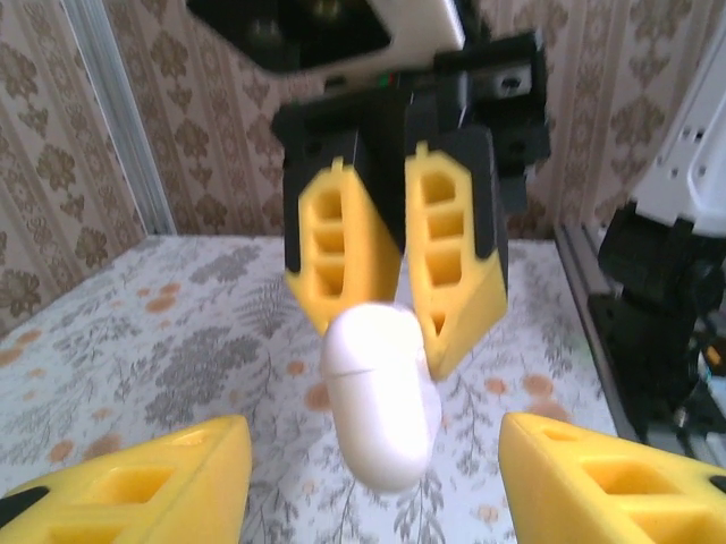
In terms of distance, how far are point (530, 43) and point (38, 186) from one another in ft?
2.43

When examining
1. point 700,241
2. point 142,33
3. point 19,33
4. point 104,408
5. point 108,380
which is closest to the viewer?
point 700,241

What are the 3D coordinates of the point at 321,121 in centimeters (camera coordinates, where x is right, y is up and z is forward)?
(-1.6, 5.2, 15.3)

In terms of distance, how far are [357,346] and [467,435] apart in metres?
0.32

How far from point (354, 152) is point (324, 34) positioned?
3.5cm

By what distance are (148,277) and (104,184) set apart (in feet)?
0.71

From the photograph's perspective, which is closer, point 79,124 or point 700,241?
point 700,241

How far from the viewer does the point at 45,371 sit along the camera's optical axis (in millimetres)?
495

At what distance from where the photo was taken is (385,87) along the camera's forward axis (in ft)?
0.48

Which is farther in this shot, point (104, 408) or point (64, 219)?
point (64, 219)

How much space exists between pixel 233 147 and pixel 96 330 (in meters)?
0.38

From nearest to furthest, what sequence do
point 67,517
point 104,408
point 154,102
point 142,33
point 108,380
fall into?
point 67,517, point 104,408, point 108,380, point 142,33, point 154,102

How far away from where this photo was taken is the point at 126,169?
0.80 metres

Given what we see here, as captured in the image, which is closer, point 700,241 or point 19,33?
point 700,241

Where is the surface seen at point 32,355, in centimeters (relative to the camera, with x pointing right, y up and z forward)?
(-40.0, -9.9, 52.3)

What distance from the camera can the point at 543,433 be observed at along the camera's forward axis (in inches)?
3.07

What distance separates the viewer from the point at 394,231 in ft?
0.58

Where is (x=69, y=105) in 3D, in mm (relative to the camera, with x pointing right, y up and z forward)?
(-468, 263, 688)

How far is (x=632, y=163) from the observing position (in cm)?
63.4

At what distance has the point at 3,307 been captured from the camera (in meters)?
0.60

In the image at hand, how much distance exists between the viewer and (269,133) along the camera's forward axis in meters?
0.74

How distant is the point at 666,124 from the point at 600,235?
17.0 centimetres

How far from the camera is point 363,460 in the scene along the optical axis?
0.306ft
